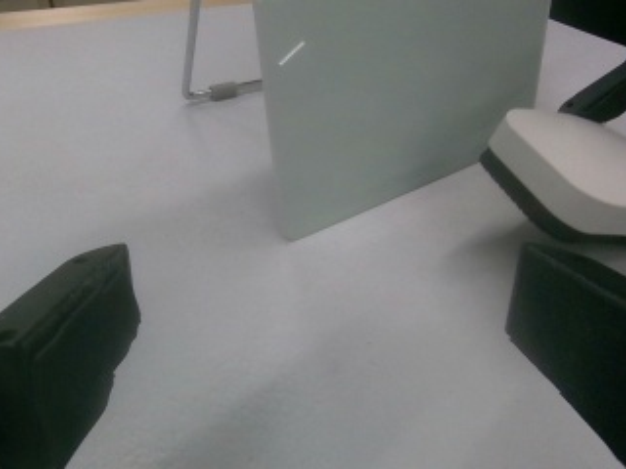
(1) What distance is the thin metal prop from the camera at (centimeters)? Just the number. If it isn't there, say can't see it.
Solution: 31
